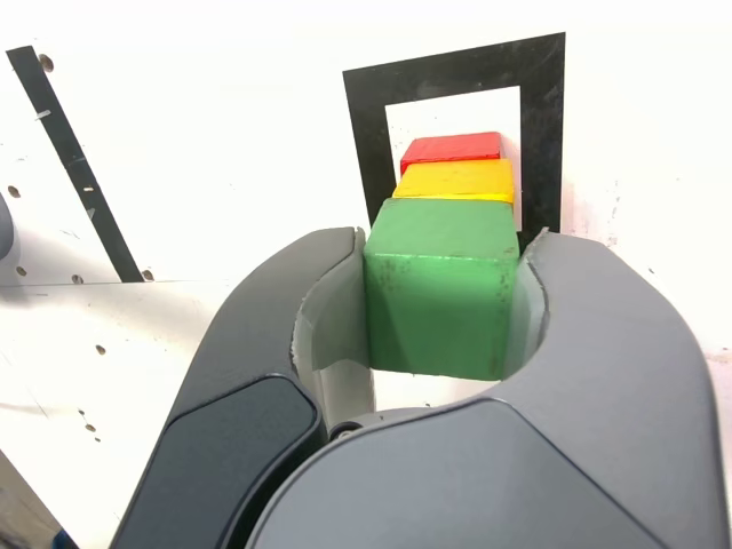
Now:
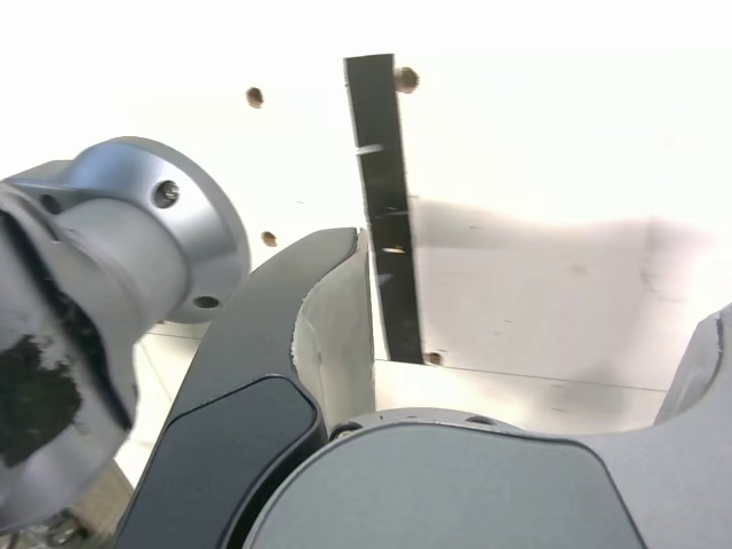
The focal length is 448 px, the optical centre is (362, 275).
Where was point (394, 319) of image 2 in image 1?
[111, 246]
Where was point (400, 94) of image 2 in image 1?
[46, 73]
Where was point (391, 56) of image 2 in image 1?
[31, 47]
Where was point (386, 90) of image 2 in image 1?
[38, 71]
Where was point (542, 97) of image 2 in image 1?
[120, 66]
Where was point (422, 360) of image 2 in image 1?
[142, 278]
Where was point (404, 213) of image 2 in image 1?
[83, 159]
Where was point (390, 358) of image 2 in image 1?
[121, 280]
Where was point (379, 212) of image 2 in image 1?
[68, 160]
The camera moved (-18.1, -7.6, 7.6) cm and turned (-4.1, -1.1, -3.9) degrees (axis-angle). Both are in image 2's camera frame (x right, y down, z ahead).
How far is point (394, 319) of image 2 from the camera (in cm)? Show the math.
Match in image 1: (111, 246)
Lens distortion: small
With the camera's turn undone = (111, 246) rotated by (4.1, 1.1, 3.9) degrees = (124, 197)
Shift in x = 124 − 394 = -270 px
Pixels from centre = 124 − 362 = -238 px
Depth = (focal length × move right − pixels from centre × move ahead) ÷ shift = (448 × (-18.1) − (-238) × 7.6) ÷ (-270) = (-8108.8 − (-1808.8)) ÷ (-270) = -6300 ÷ (-270) = 23.3 cm
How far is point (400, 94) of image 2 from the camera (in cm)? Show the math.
Match in image 1: (46, 73)
Lens distortion: small
With the camera's turn undone = (46, 73) rotated by (4.1, 1.1, 3.9) degrees = (63, 14)
Shift in x = 63 − 400 = -337 px
Pixels from centre = 63 − 362 = -299 px
Depth = (focal length × move right − pixels from centre × move ahead) ÷ shift = (448 × (-18.1) − (-299) × 7.6) ÷ (-337) = (-8108.8 − (-2272.4)) ÷ (-337) = -5836.4 ÷ (-337) = 17.3 cm
